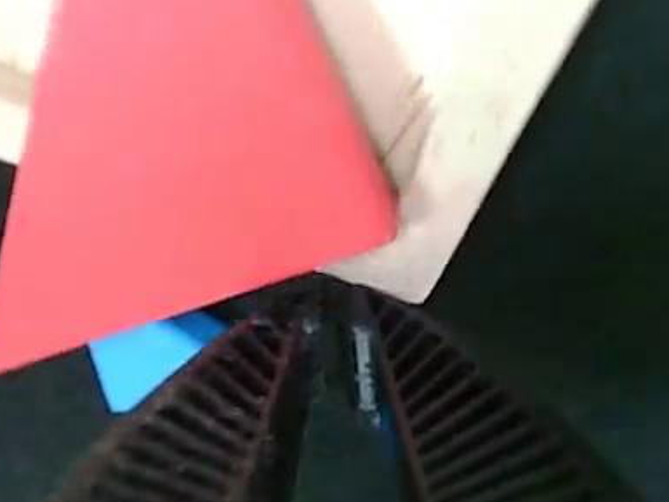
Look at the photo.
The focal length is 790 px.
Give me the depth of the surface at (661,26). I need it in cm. 10 cm
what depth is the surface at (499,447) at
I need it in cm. 9 cm
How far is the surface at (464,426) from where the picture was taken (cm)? 10 cm
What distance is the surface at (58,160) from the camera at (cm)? 11 cm
